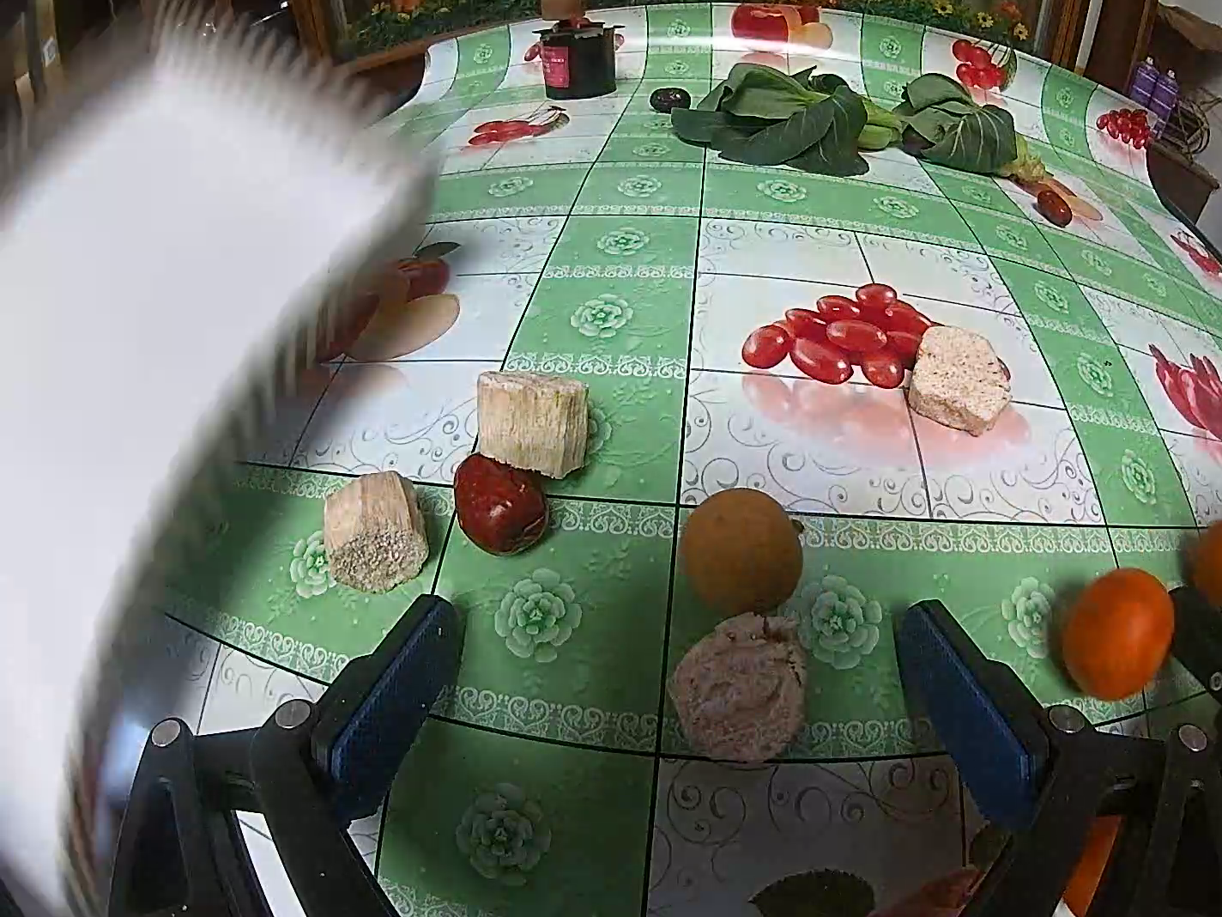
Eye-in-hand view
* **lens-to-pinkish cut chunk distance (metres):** 0.092
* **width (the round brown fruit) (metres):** 0.025
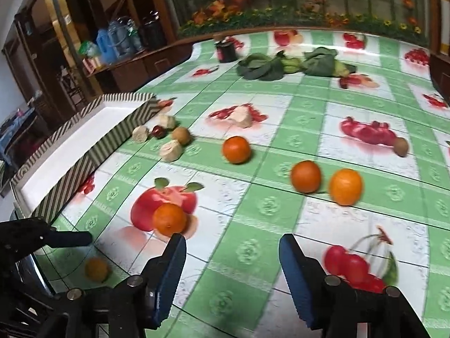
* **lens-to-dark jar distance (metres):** 0.525
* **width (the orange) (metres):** 0.033
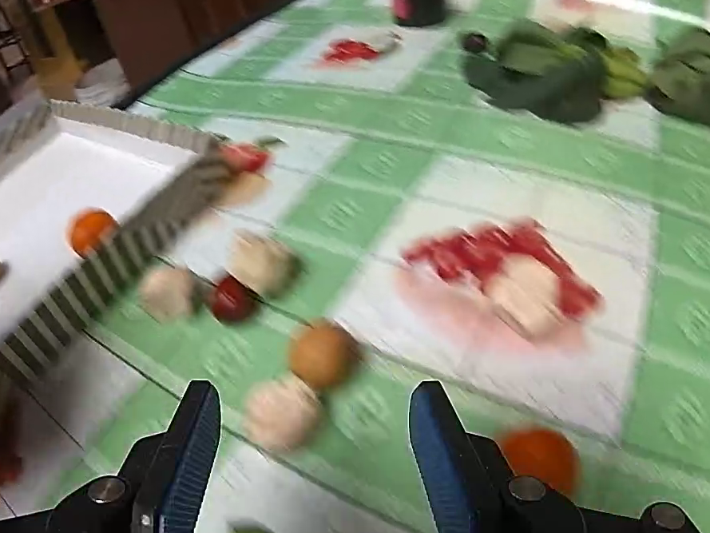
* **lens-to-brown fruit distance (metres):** 0.187
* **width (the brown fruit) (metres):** 0.027
